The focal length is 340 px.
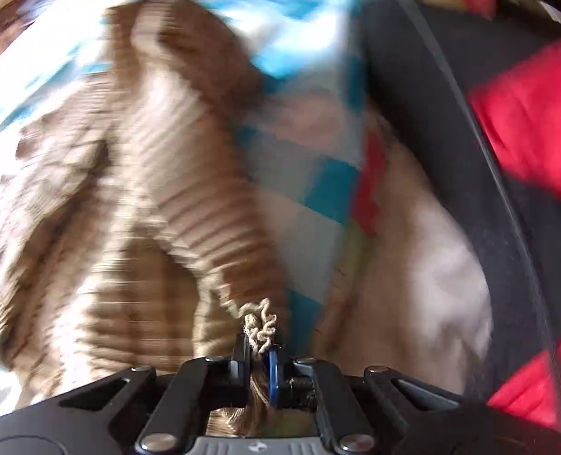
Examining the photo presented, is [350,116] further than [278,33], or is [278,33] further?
[278,33]

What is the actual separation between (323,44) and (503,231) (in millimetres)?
245

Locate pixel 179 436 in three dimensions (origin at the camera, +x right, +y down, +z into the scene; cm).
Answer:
(-2.0, 4.2, 5.6)

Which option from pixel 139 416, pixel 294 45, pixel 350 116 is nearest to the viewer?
pixel 139 416

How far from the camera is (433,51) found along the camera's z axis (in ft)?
0.848

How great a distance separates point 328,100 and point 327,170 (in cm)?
7.7

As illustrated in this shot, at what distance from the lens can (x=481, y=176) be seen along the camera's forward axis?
0.230 metres

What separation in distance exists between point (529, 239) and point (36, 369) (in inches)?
15.45

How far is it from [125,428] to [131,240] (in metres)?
0.166

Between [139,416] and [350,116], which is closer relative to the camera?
[139,416]

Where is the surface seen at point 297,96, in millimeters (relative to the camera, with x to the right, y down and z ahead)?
(16, -119, 289)

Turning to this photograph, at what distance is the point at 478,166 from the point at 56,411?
0.287 m

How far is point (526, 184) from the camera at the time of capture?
7.59 inches

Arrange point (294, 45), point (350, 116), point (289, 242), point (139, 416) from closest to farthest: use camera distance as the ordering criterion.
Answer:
point (139, 416) < point (289, 242) < point (350, 116) < point (294, 45)

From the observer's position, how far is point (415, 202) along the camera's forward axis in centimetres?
27.7

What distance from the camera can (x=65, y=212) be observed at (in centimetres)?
26.4

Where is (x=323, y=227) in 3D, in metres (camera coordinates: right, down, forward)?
(0.030, 0.000, 0.236)

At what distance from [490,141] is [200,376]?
0.817 ft

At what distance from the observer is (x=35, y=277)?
254mm

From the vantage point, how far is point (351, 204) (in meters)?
0.254

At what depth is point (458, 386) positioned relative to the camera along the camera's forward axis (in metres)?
0.198

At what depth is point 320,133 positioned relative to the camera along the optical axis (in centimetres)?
26.9

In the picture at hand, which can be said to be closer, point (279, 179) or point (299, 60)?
point (279, 179)
